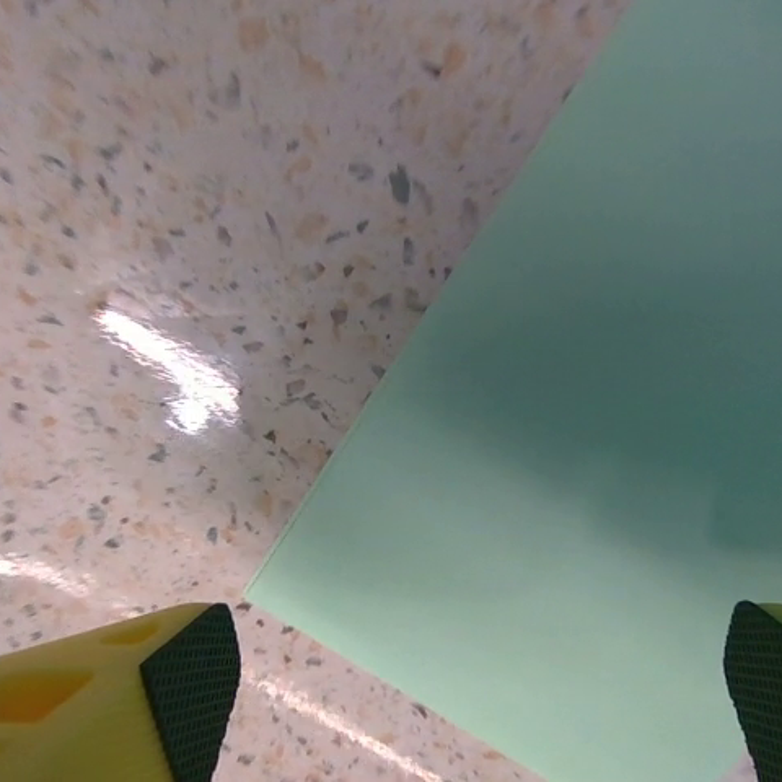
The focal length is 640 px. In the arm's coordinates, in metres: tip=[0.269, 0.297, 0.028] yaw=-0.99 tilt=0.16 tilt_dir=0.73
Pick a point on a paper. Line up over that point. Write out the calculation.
Paper: at (681, 326)
Going straight down, the gripper lands at: (484, 560)
Error right in the picture ≈ 0.030 m
Error up in the picture ≈ 0.041 m
Picture right, in the arm's axes = (cos(yaw), sin(yaw)) = (cos(-0.99), sin(-0.99)) = (0.549, -0.836)
Picture up, in the arm's axes = (-sin(yaw), cos(yaw)) = (0.836, 0.549)
Move = error right * picture right + error up * picture up = 0.030 * (0.549, -0.836) + 0.041 * (0.836, 0.549) = (0.051, -0.003) m
Goal = tip + move = (0.269, 0.297) + (0.051, -0.003) = (0.320, 0.294) m
Distance to move = sqrt(0.051^2 + (-0.003)^2) = 0.051 m
Lined up before moving (within 0.02 m)? 0.051 >= 0.02, so no
